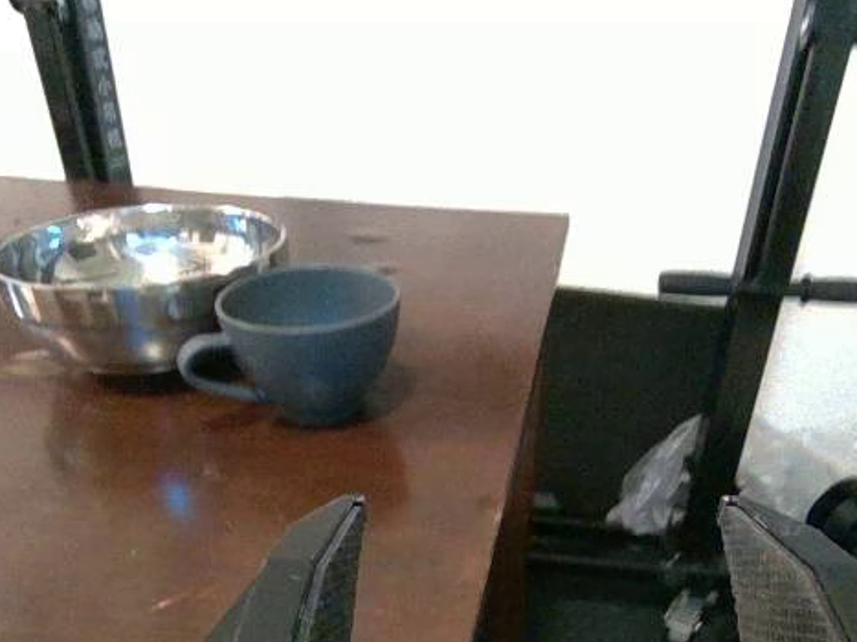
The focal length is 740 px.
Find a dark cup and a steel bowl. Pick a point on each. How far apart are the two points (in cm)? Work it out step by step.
Dark cup: at (290, 342), depth ≈ 35.9 cm
Steel bowl: at (123, 263), depth ≈ 49.2 cm
Gap in the image plane ≈ 15.7 cm
Depth gap = 49.2 - 35.9 = 13.3 cm
Straight-line distance = √(gap in the image plane² + depth gap²) = √(15.7² + 13.3²) = 20.6 cm
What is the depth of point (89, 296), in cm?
39.0
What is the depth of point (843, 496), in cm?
93.8
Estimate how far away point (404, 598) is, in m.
0.285
